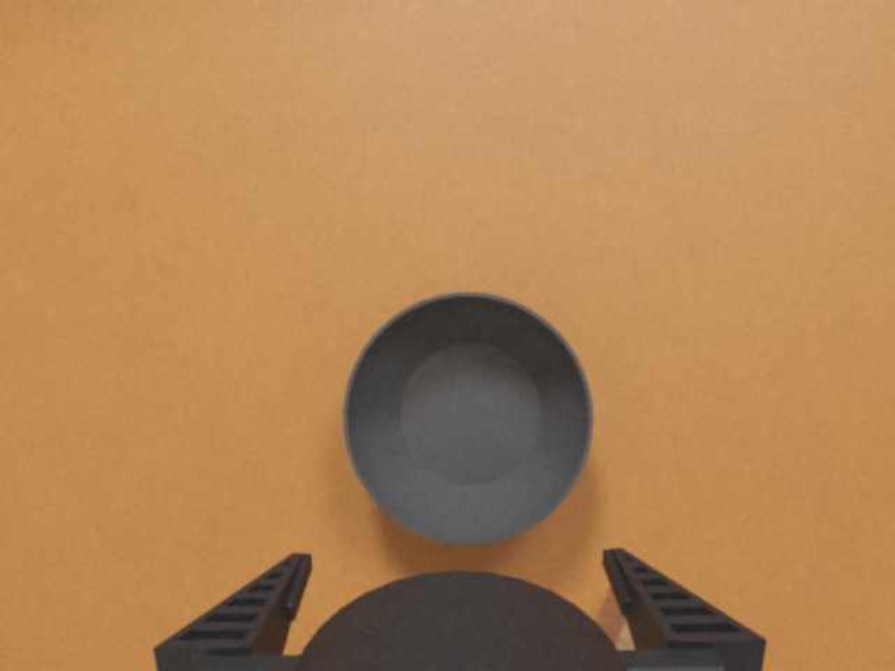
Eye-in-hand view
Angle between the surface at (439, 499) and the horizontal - 50°
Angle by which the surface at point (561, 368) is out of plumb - 28°
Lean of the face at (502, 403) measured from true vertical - 90°
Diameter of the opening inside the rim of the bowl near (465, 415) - 0.096 metres
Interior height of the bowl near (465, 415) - 0.030 metres
